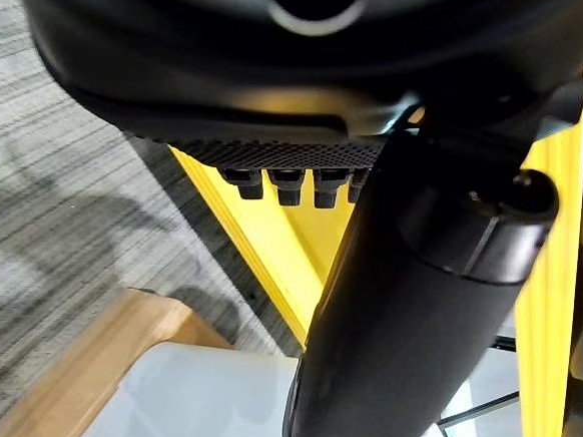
- How far into the scene is point 25,436, counting from the camera?
- Somewhere near 346 mm.
- Please compare point 46,386 and point 117,186 and say which is nearer to the camera.
- Pretty sure it's point 46,386.
- i need the depth for point 1,72
- Looks like 428 mm.
